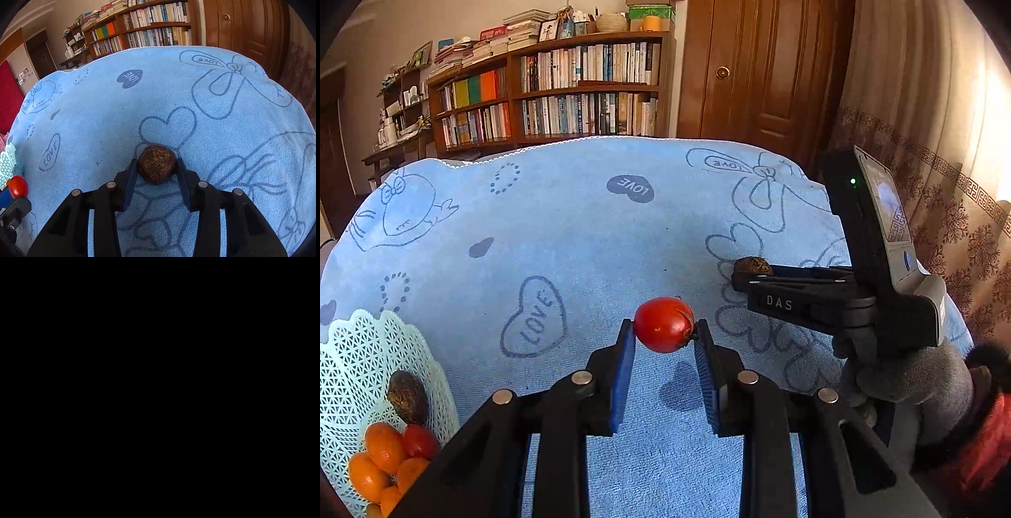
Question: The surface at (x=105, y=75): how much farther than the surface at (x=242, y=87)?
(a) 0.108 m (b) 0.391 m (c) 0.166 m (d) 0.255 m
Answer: (a) 0.108 m

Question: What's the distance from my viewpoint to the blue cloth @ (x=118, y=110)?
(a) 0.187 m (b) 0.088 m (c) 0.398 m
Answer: (a) 0.187 m

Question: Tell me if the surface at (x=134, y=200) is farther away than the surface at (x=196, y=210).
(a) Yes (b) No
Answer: (a) Yes

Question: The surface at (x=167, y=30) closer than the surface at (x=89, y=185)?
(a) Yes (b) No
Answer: (b) No

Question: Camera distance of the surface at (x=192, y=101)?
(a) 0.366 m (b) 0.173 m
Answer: (b) 0.173 m

